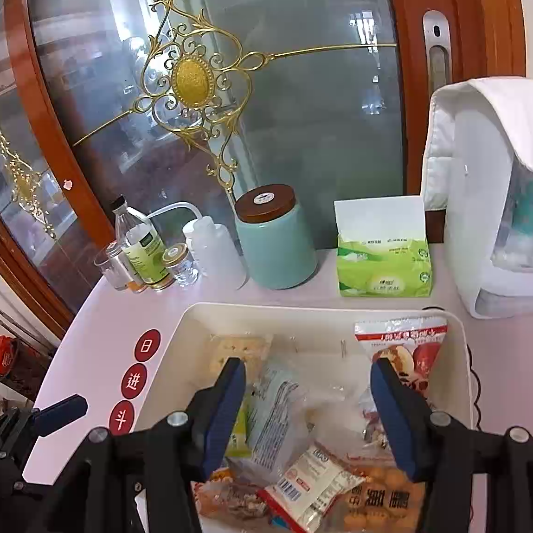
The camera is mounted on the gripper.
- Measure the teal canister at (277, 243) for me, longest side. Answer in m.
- 0.157 meters
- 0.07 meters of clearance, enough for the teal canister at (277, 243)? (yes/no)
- no
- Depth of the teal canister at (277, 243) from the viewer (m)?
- 0.378 meters
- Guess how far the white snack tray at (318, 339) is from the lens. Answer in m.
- 0.325 meters
